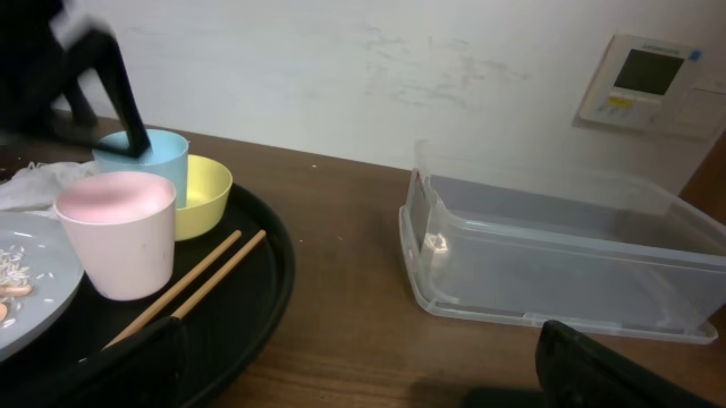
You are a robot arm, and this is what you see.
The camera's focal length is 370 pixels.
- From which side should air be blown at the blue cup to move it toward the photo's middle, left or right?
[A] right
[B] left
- [B]
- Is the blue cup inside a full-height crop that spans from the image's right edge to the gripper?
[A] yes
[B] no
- [B]
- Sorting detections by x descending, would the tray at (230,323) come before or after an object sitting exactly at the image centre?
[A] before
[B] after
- [B]
